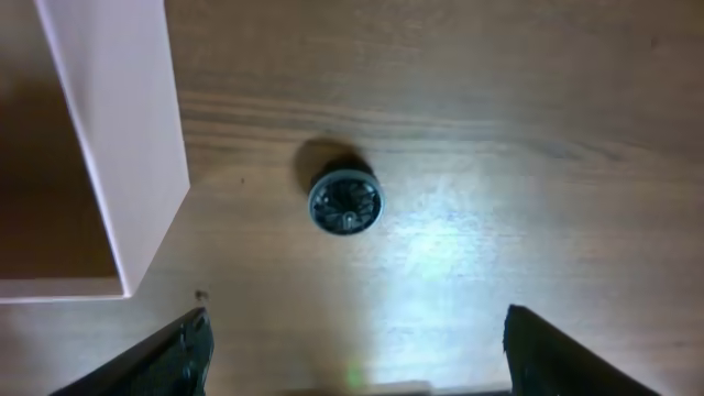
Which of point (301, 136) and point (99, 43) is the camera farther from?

point (301, 136)

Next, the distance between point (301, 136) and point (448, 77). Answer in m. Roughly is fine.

0.10

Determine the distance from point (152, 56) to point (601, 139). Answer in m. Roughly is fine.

0.30

